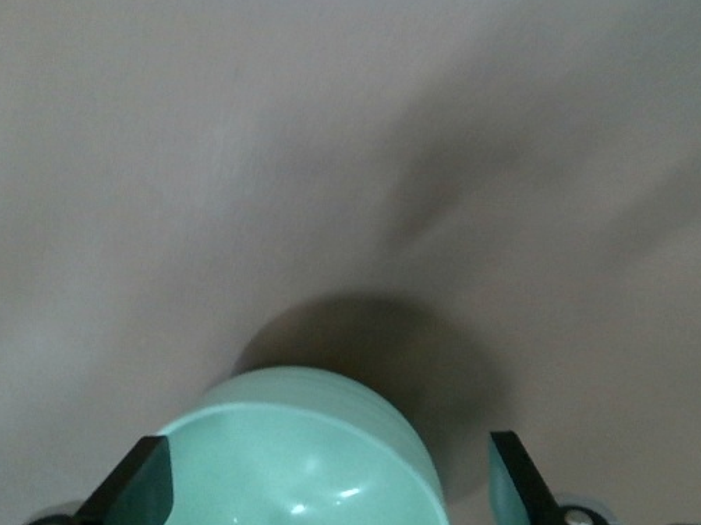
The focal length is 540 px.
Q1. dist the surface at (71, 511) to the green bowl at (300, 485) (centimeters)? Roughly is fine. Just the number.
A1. 15

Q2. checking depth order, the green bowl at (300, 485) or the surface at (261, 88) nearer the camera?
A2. surface at (261, 88)

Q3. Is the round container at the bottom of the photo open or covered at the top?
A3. open

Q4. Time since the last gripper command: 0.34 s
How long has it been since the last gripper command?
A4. 0.34 s

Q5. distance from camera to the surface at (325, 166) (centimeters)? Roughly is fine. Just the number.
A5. 21

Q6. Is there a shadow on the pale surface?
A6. Yes, there is a dark shadow on the surface.

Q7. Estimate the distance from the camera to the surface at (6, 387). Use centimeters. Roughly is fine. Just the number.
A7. 30

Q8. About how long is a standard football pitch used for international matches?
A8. about 105 metres

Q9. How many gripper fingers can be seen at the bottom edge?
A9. two

